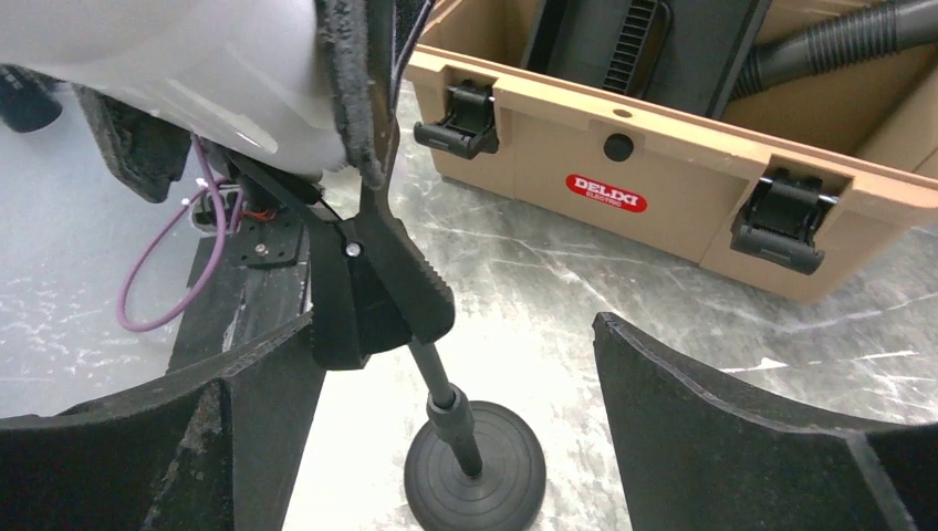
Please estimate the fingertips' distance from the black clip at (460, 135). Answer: That's about 271 millimetres.
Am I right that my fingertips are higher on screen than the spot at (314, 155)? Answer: No.
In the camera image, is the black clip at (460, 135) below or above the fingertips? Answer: The black clip at (460, 135) appears above the fingertips in the camera image.
